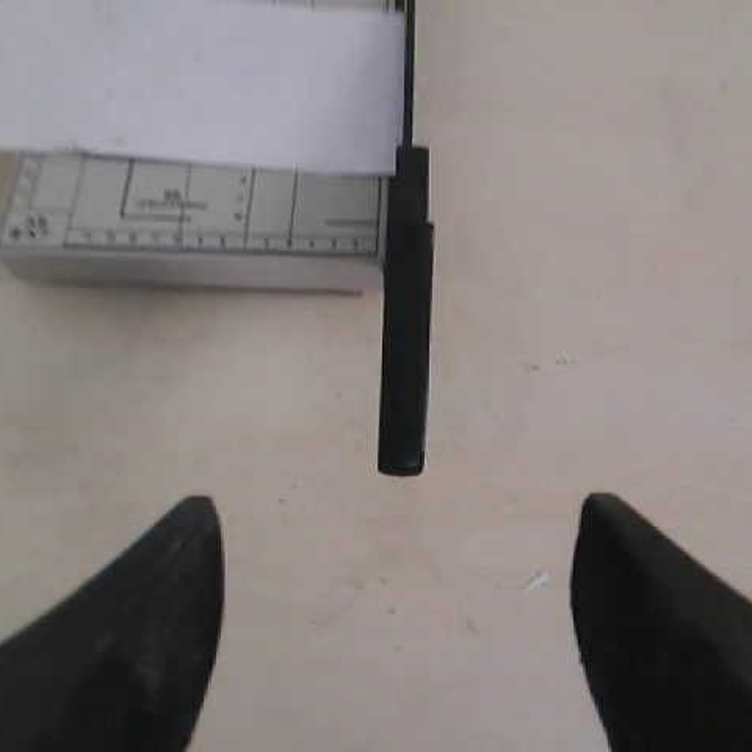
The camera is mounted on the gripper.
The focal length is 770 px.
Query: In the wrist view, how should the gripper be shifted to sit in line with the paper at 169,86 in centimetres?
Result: Left 11.3 centimetres / up 5.6 centimetres
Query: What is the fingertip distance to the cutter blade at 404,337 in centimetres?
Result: 17.6 centimetres
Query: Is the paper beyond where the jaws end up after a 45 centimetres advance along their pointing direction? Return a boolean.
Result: False
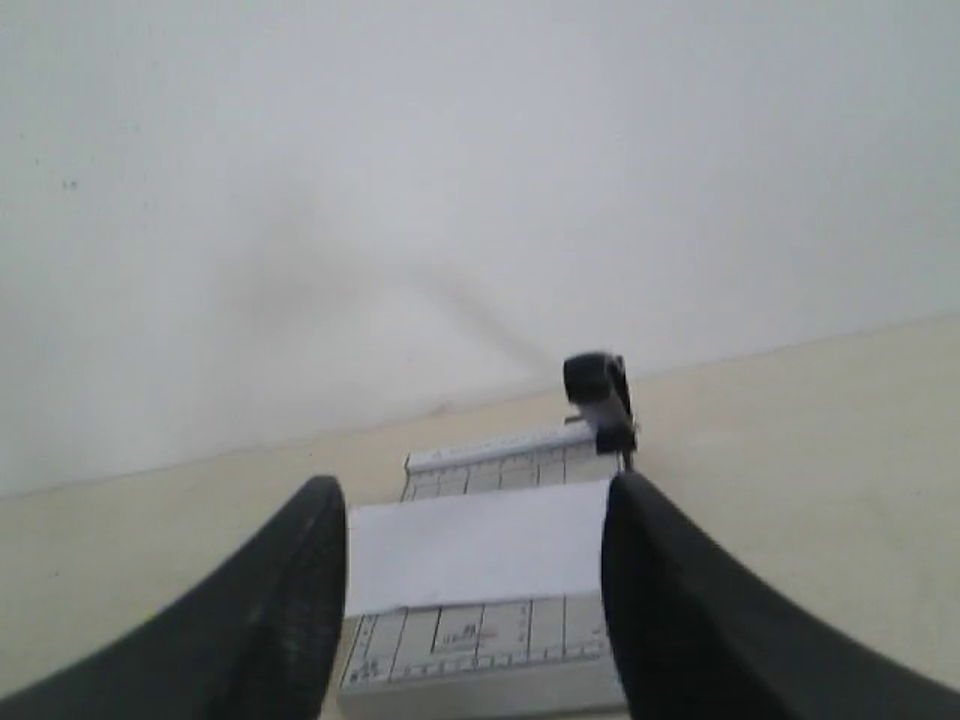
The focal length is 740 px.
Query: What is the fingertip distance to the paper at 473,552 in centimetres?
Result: 40.3 centimetres
